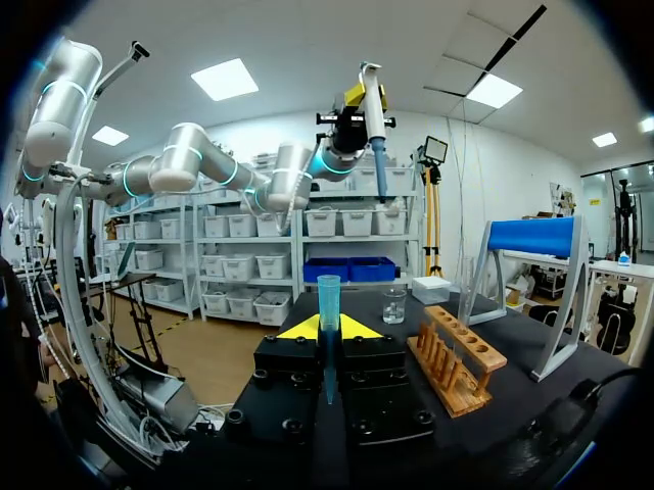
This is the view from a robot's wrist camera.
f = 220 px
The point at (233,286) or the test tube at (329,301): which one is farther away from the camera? the point at (233,286)
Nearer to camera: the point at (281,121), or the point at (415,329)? the point at (415,329)
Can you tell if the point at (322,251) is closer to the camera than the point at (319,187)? no
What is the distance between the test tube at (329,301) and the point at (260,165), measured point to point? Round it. ~2.1 metres
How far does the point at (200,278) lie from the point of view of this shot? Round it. ~2.1 metres
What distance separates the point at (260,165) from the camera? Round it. ~2.0 metres
